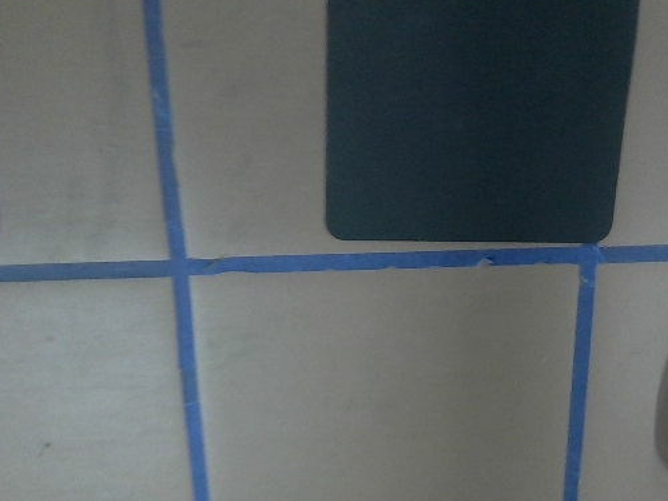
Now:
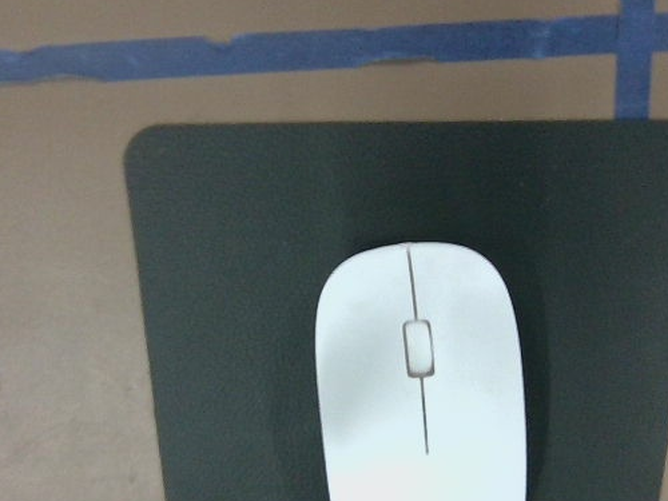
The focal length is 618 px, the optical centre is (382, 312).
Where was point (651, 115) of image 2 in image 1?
out of view
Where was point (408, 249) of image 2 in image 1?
out of view
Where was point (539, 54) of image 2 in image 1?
out of view
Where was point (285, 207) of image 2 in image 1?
out of view
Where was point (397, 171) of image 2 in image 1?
out of view
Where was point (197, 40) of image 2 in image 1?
out of view
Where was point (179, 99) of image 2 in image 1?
out of view
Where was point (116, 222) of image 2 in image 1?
out of view
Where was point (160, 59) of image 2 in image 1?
out of view
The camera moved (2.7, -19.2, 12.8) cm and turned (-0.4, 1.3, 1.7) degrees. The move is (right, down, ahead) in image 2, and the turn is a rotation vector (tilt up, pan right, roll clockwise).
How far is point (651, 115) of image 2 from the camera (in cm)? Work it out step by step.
Same point in image 1: out of view, so can't triangulate
Depth ≈ 17.3 cm
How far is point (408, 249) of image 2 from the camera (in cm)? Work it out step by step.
Same point in image 1: out of view, so can't triangulate
Depth ≈ 16.9 cm
